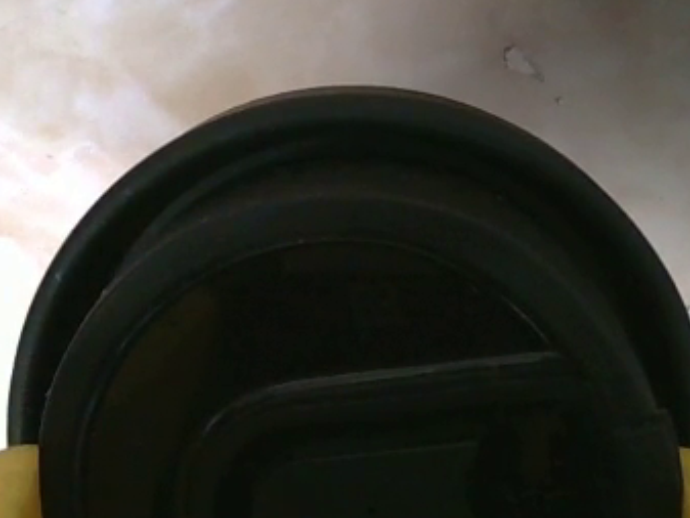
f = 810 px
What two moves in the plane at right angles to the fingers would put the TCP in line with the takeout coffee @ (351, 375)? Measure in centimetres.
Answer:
0.0 centimeters to the left; 1.8 centimeters up
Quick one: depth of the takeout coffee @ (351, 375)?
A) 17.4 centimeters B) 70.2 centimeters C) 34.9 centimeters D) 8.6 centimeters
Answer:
D)
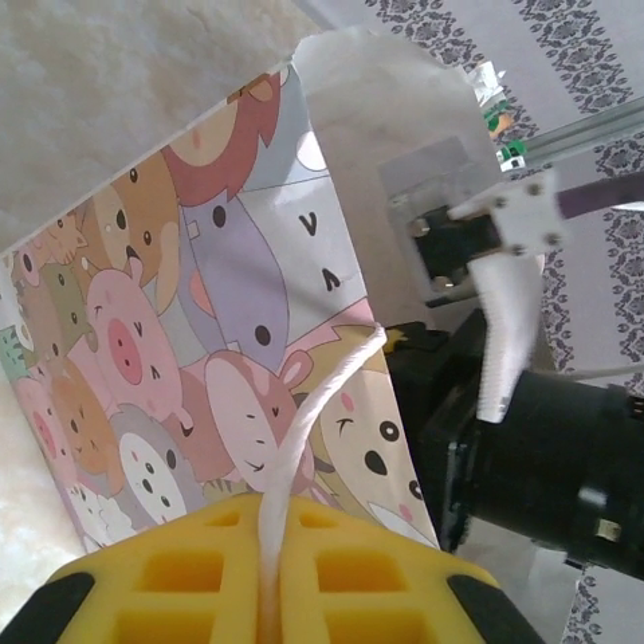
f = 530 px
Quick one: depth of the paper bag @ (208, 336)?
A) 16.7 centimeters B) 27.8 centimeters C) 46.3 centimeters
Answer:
A)
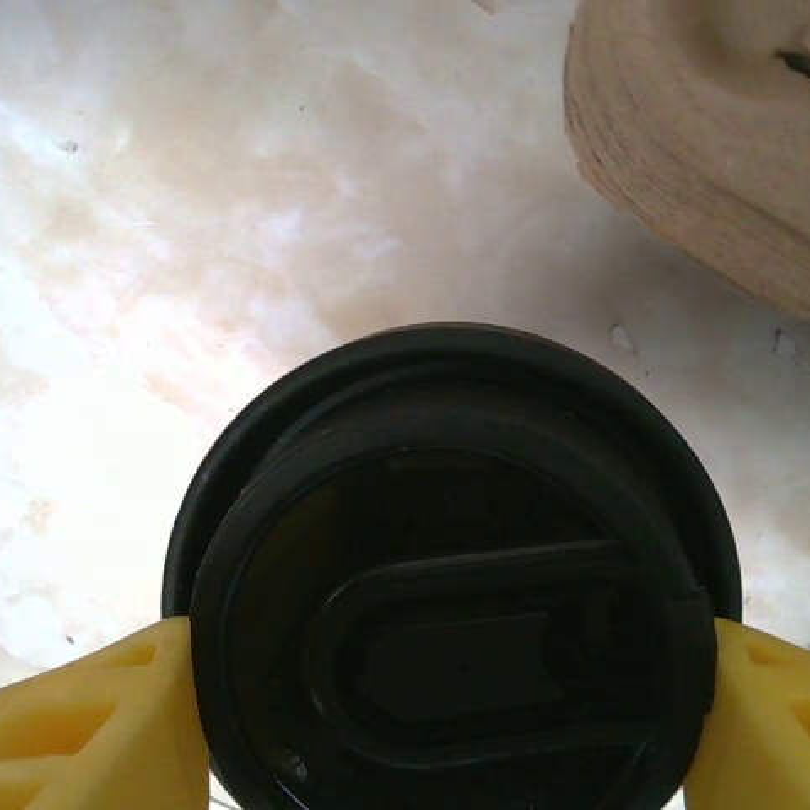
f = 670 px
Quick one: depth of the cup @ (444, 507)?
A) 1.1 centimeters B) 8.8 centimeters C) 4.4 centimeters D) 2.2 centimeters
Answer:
B)
